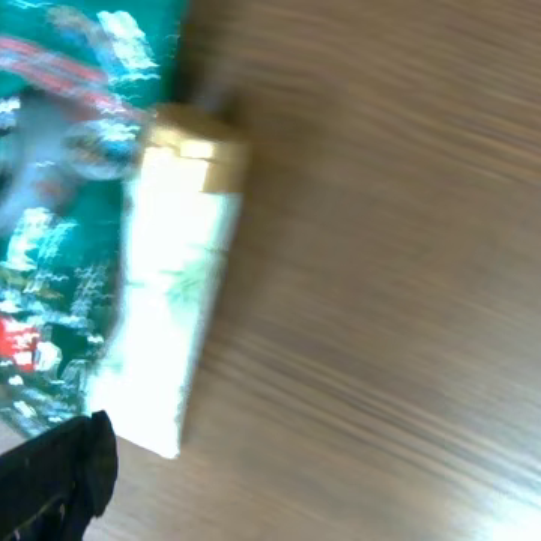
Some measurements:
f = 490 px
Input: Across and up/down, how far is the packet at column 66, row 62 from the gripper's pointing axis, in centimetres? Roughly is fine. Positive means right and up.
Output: [-14, 6]
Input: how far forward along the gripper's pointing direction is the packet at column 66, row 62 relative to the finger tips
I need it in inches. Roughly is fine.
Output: 8
